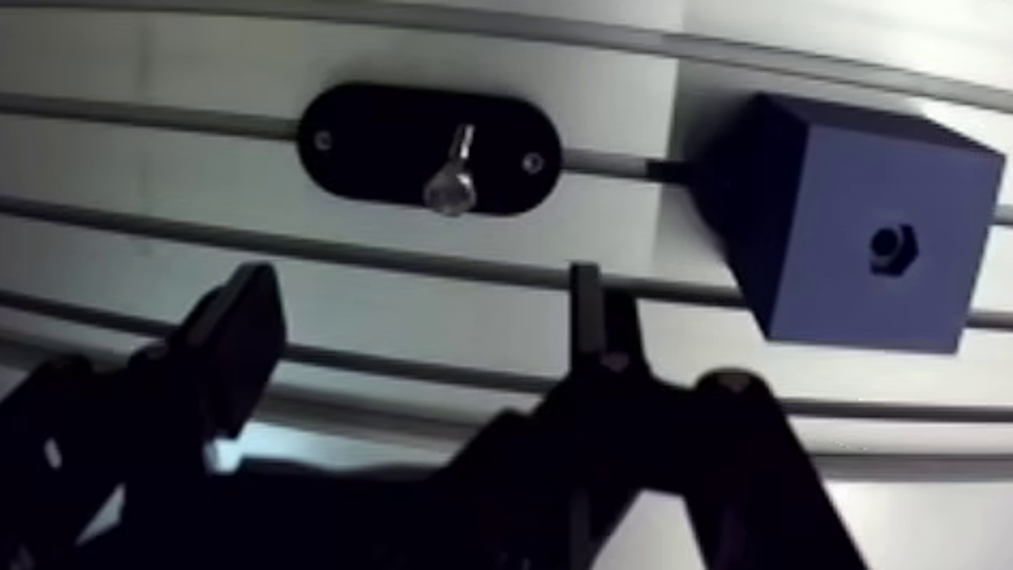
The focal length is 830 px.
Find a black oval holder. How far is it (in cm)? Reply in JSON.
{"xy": [378, 129], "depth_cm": 30.8}
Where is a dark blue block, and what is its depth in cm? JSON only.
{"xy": [842, 187], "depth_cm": 25.3}
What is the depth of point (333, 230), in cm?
33.0
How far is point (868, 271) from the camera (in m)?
0.26
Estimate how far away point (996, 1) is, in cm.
30.3
